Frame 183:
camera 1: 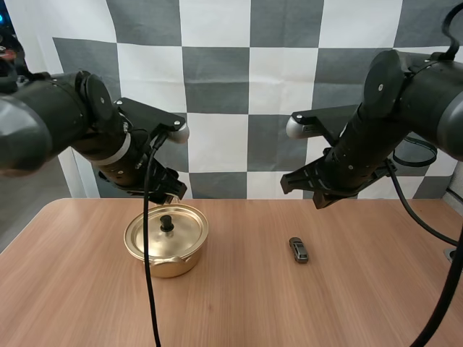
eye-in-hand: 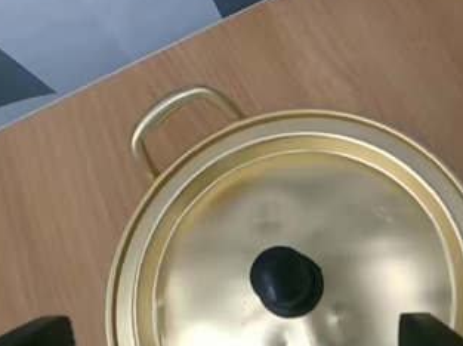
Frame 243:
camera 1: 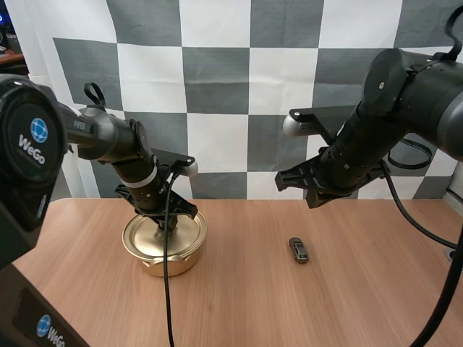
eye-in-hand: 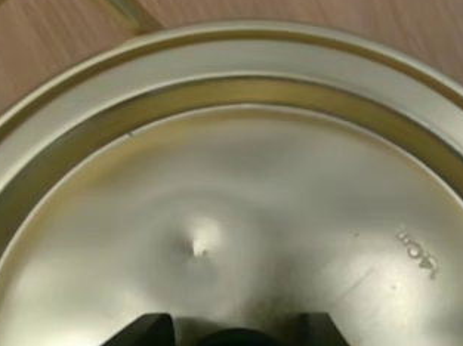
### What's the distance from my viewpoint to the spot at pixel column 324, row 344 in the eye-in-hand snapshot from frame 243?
About 10.7 centimeters.

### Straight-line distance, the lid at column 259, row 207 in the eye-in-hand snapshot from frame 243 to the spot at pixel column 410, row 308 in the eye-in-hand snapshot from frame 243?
About 4.4 centimeters.

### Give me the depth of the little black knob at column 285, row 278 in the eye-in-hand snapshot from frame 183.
About 22.1 centimeters.

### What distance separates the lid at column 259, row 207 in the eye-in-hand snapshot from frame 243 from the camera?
About 14.0 centimeters.

